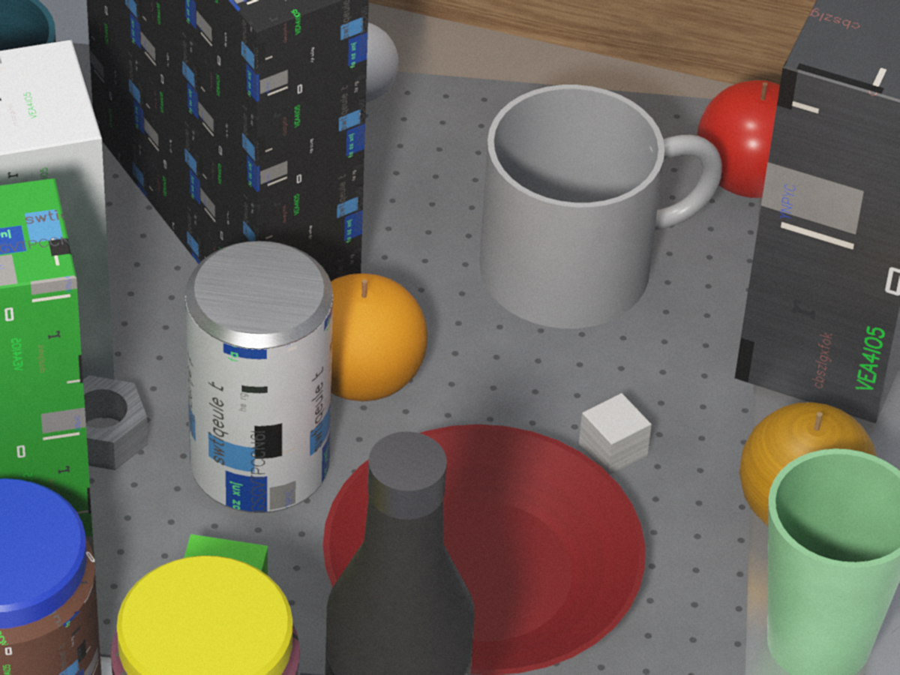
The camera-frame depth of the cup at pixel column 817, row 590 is 141cm.
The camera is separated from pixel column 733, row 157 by 164cm.
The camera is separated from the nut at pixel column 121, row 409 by 155cm.
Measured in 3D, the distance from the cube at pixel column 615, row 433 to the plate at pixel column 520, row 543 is 7cm.
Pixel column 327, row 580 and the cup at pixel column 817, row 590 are 23cm apart.
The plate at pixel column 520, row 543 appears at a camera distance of 151cm.
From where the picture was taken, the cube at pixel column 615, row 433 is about 153cm away.
